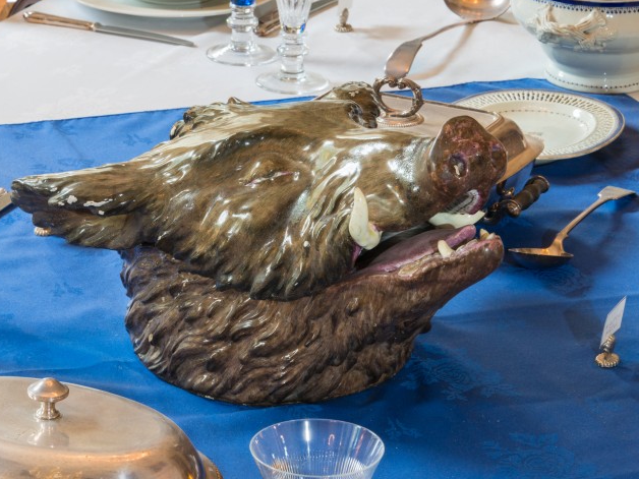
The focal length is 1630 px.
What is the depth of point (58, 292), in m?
1.337
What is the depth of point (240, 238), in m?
1.116
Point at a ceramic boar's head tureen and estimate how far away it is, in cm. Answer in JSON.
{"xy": [285, 242], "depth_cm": 111.3}
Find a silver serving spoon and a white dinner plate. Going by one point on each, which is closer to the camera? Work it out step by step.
Silver serving spoon: at (557, 244), depth ≈ 139.8 cm
White dinner plate: at (555, 119), depth ≈ 163.2 cm
Comparison: 139.8 < 163.2
Closer: silver serving spoon
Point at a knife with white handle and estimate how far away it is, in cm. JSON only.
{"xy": [103, 27], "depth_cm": 185.0}
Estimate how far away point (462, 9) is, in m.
1.930
